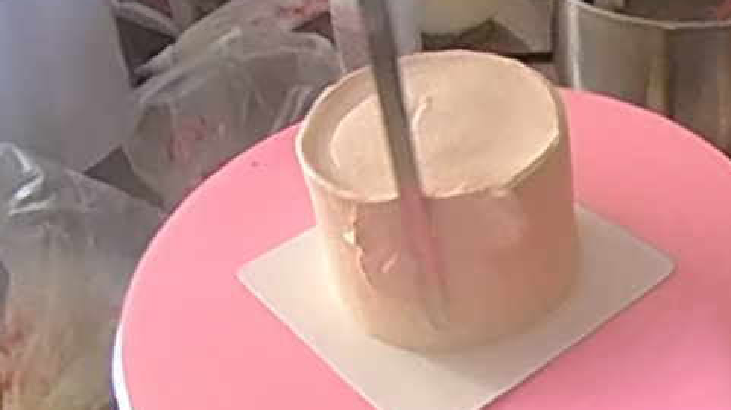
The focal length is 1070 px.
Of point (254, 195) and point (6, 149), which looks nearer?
point (254, 195)

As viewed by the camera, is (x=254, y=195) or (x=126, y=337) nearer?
(x=126, y=337)

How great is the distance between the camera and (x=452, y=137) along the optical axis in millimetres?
420

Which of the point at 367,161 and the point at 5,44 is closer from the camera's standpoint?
the point at 367,161

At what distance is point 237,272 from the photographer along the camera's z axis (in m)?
0.493

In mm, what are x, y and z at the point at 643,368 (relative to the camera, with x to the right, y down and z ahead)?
(109, 64, 414)

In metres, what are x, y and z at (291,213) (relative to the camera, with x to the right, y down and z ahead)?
(-0.036, 0.004, 0.523)

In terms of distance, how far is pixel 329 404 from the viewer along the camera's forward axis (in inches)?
16.69

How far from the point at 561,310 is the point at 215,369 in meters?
0.146

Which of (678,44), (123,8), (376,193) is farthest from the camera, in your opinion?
(123,8)

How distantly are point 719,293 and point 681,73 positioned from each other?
0.755 feet

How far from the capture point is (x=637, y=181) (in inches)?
19.31

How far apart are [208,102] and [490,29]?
0.272m

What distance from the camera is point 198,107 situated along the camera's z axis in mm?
685

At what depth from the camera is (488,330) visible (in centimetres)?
42.9

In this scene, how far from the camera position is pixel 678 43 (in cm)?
61.2

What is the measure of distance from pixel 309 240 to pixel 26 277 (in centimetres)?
21.7

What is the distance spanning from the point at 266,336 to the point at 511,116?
0.461 feet

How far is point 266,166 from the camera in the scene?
22.11 inches

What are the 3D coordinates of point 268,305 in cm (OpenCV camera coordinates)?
(-4.2, 4.4, 47.0)

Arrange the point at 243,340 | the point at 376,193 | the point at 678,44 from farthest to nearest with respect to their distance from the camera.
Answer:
the point at 678,44 > the point at 243,340 > the point at 376,193

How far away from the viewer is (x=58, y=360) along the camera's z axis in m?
0.625

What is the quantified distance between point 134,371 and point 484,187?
0.170 metres
